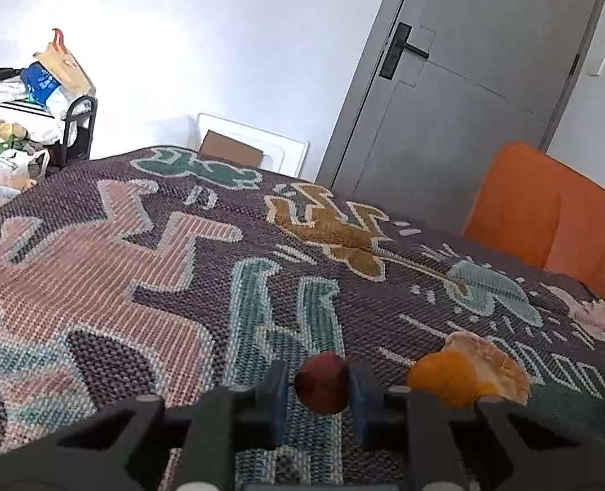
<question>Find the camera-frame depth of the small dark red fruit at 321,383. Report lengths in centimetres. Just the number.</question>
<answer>13.5</answer>
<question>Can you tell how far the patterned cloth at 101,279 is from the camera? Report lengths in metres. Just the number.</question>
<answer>0.213</answer>
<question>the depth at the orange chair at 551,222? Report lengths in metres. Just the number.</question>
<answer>0.754</answer>
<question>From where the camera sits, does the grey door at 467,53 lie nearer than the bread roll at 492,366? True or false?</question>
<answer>False.</answer>
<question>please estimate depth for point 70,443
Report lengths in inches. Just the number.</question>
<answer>2.7</answer>
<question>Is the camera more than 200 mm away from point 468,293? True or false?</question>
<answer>True.</answer>
